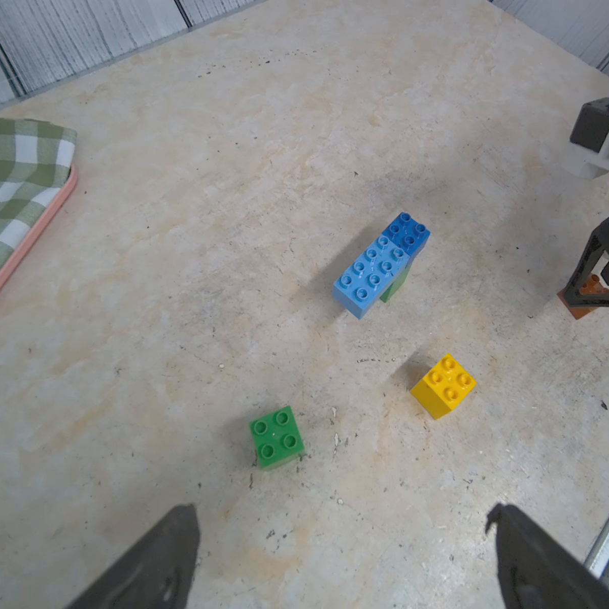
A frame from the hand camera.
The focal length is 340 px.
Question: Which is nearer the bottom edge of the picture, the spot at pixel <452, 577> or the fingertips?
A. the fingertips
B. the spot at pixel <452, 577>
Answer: B

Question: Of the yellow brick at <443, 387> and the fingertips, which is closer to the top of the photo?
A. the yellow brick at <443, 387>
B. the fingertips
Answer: A

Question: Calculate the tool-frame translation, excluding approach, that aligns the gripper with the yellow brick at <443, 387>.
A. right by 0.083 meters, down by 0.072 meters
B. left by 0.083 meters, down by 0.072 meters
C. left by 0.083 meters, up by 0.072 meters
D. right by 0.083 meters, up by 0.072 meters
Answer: A

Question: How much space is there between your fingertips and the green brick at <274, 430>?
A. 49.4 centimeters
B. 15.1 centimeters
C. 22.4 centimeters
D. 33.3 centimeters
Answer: B

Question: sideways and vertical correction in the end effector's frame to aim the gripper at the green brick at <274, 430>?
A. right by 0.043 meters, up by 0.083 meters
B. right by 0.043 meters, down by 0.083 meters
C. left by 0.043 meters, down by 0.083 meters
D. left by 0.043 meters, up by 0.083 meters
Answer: C

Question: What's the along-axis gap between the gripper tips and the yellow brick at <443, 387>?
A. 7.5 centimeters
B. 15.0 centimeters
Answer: B

